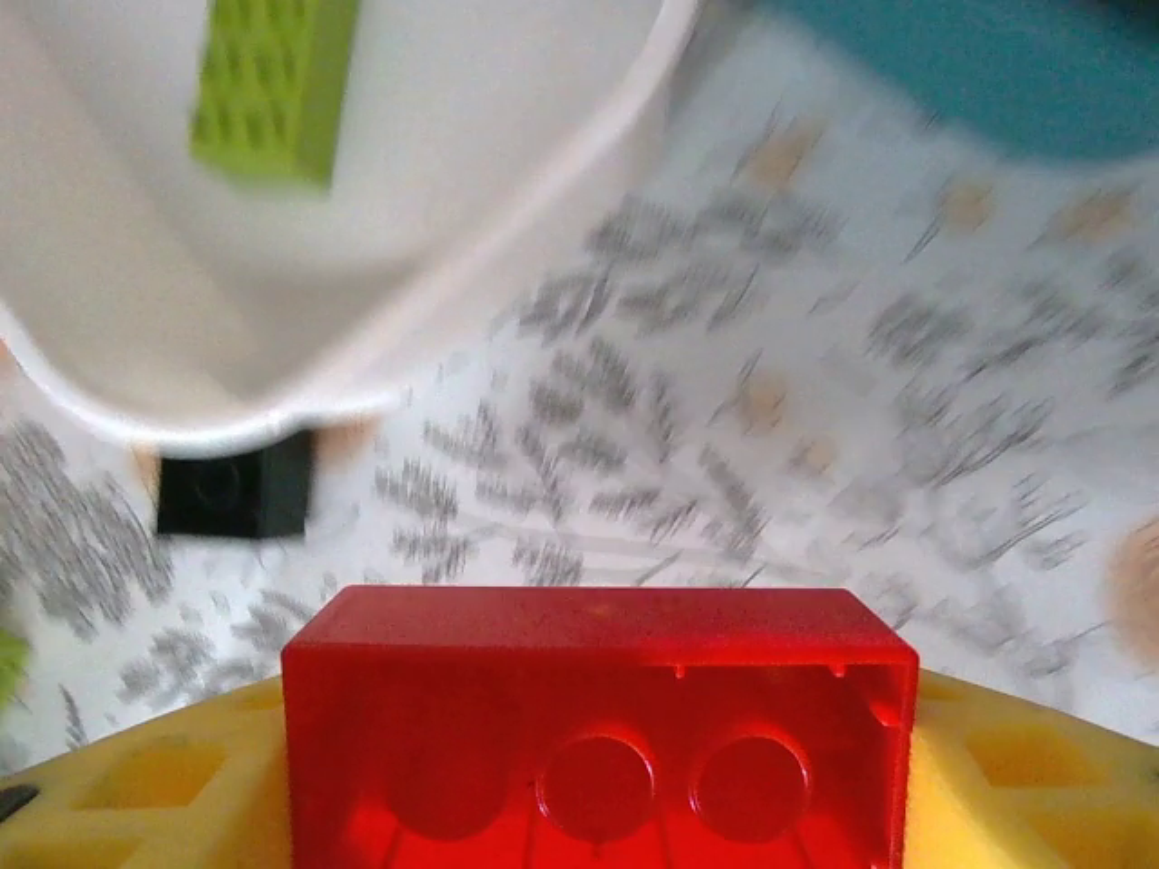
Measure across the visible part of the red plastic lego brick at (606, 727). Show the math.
True size ≈ 6.2 cm
Opposite edges: (287, 727), (911, 727)
Size in the image = 911 − 287 = 624 px
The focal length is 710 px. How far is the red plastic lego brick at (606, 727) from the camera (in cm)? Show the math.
Distance from the camera = focal length × true size ÷ size in the image = 710 × 6.2 ÷ 624 = 7.1 cm
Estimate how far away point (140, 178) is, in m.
0.21
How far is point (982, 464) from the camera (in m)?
0.17
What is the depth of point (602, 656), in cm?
6.7
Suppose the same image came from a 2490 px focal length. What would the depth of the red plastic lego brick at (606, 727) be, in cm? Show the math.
Distance from the camera = focal length × true size ÷ size in the image = 2490 × 6.2 ÷ 624 = 24.7 cm
